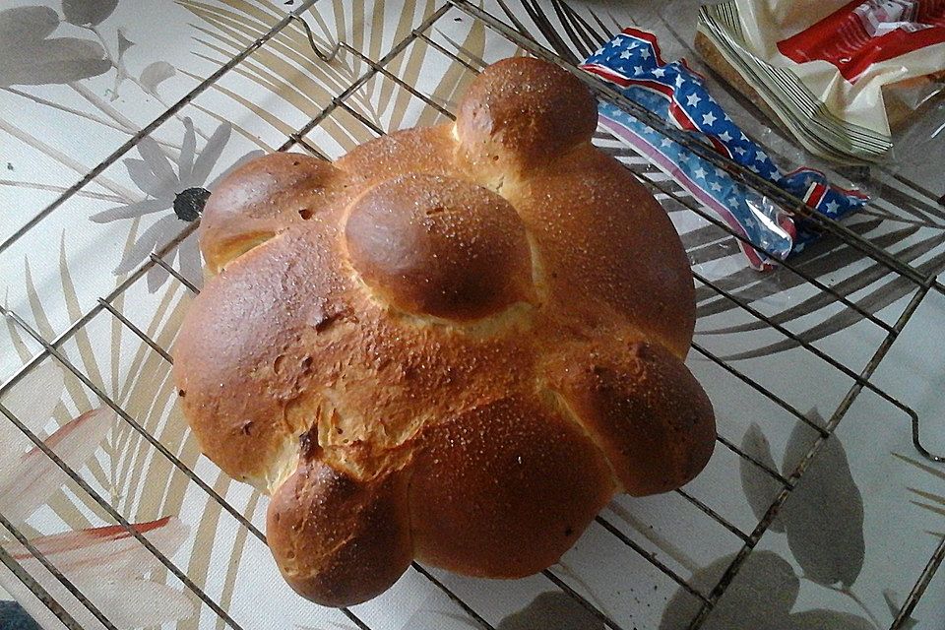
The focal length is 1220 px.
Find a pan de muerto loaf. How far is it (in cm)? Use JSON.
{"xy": [446, 342], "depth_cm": 51.7}
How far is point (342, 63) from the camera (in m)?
0.763
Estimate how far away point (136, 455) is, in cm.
61.6
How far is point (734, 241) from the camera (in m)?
0.693
